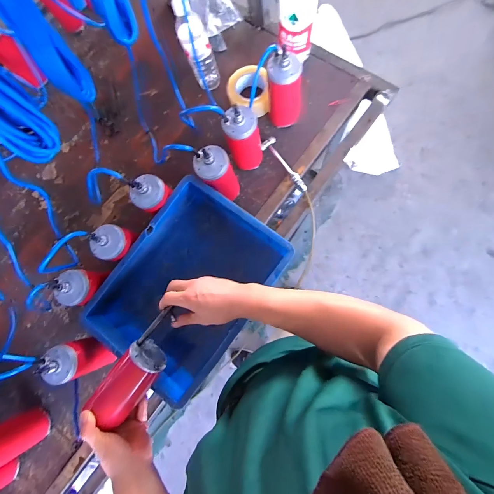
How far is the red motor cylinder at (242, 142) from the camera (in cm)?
62.9
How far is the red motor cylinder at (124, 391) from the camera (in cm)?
47.9
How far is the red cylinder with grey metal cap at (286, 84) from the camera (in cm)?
63.8
